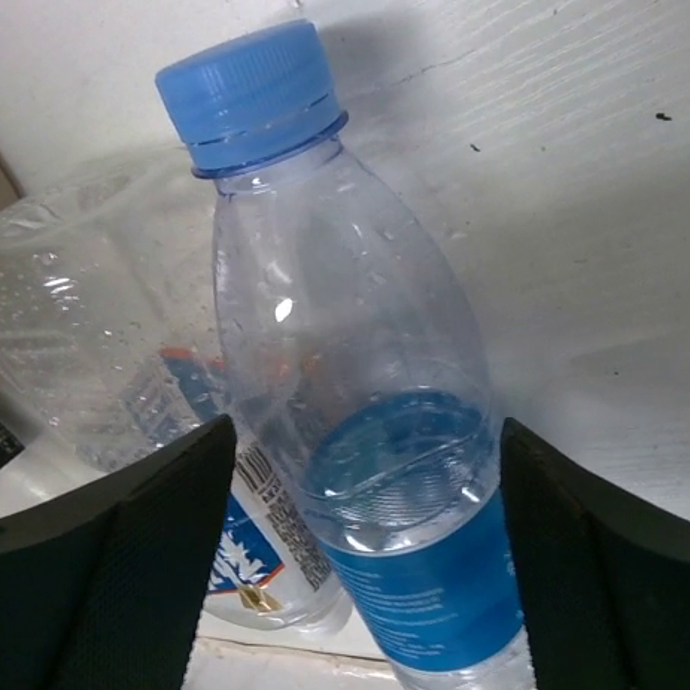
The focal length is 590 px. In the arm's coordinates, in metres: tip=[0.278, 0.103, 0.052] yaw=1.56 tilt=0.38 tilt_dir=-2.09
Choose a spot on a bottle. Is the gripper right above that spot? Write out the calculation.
Bottle: pixel (355, 365)
Where the gripper would land: (366, 431)
Error right in the image ≈ -0.004 m
Error up in the image ≈ 0.018 m
Image right, in the arm's axes = (cos(yaw), sin(yaw)) = (cos(1.56), sin(1.56)) = (0.011, 1.000)
Image up, in the arm's axes = (-sin(yaw), cos(yaw)) = (-1.000, 0.011)
Move = error right × image right + error up × image up = -0.004 × (0.011, 1.000) + 0.018 × (-1.000, 0.011) = (-0.018, -0.004) m
Target = tip + move = (0.278, 0.103) + (-0.018, -0.004) = (0.260, 0.099) m
Length of the move = √((-0.018)² + (-0.004)²) = 0.018 m
Lined up (within 0.02 m)? 0.018 < 0.02, so yes
